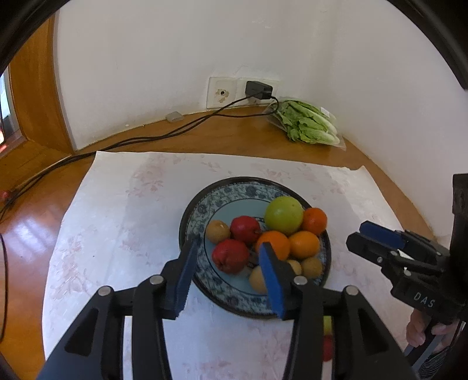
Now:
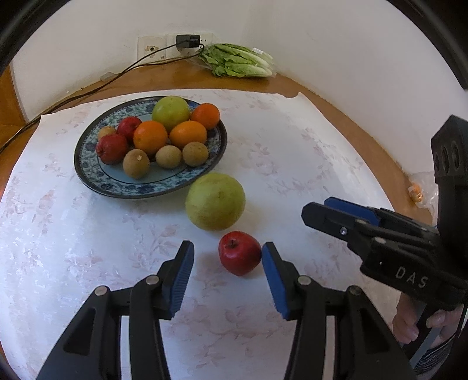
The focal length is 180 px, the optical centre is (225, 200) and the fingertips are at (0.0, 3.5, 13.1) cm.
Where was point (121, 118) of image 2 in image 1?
[220, 200]
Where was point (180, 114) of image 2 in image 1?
[297, 221]
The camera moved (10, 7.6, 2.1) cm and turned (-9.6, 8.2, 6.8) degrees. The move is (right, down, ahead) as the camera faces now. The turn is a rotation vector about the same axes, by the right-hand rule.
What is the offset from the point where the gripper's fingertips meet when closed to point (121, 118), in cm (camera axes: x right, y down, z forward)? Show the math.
In image 1: (220, 200)
Lens distortion: too large to triangulate
Depth ≈ 19.4 cm
Right of the camera ≈ -14.0 cm
Down from the camera ≈ -11.0 cm
From the fingertips = (right, down, depth) − fingertips = (-14.0, -11.0, 19.4) − (0.0, 3.5, 13.1) = (-14.0, -14.5, 6.3) cm
Between the fingers? no
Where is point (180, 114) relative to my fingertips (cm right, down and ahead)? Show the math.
In image 1: (297, 221)
Lens distortion: too large to triangulate
Depth ≈ 17.2 cm
Right of the camera ≈ -4.8 cm
Down from the camera ≈ -9.2 cm
From the fingertips = (right, down, depth) − fingertips = (-4.8, -9.2, 17.2) − (0.0, 3.5, 13.1) = (-4.8, -12.7, 4.1) cm
Between the fingers? no
